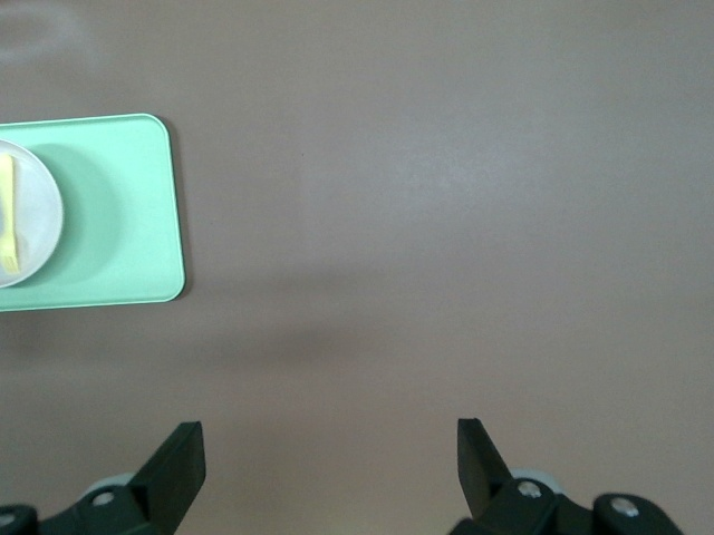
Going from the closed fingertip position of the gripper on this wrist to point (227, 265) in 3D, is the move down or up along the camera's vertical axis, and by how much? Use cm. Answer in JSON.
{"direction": "up", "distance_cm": 6.5}

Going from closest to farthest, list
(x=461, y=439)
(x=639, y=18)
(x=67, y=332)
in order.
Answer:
1. (x=461, y=439)
2. (x=639, y=18)
3. (x=67, y=332)

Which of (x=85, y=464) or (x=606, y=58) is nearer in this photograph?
(x=606, y=58)

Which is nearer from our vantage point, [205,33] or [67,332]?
[205,33]

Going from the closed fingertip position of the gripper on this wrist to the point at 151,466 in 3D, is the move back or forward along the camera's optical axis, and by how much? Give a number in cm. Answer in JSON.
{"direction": "back", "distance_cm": 4.5}

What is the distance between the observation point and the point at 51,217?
61.3 centimetres

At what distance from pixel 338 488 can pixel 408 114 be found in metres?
0.562

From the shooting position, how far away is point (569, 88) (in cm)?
57.7

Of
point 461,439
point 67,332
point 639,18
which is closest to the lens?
point 461,439

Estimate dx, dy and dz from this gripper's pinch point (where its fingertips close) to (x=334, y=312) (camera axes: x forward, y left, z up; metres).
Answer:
(0.461, 0.026, -0.003)

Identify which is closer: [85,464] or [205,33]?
[205,33]

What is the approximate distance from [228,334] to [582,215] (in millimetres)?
533

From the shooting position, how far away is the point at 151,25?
58.5 cm

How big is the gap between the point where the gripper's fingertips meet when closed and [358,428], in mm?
513

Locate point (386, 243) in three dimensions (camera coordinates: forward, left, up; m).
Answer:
(0.611, -0.038, 0.036)

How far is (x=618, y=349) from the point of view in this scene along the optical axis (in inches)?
24.29

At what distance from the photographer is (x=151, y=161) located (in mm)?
605

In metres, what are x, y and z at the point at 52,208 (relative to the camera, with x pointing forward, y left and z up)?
(0.611, 0.438, 0.086)

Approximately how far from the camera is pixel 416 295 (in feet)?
2.028

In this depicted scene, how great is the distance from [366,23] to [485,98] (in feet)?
0.621

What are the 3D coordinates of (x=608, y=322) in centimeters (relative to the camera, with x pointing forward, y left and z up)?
(61.3, -35.6, -7.6)

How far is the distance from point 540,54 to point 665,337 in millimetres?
434

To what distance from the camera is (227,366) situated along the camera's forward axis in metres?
0.641

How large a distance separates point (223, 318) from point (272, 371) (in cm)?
10.7

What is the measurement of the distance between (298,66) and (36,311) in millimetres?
529

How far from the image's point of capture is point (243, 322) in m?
0.632

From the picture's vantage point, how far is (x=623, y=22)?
0.564 metres
